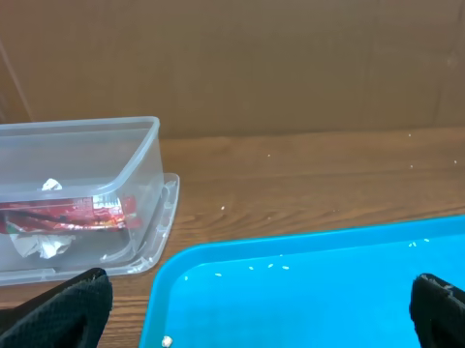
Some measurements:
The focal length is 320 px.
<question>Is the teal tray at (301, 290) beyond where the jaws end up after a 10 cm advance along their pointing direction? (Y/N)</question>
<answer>Y</answer>
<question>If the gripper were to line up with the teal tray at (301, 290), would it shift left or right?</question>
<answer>Pretty sure it's right.</answer>
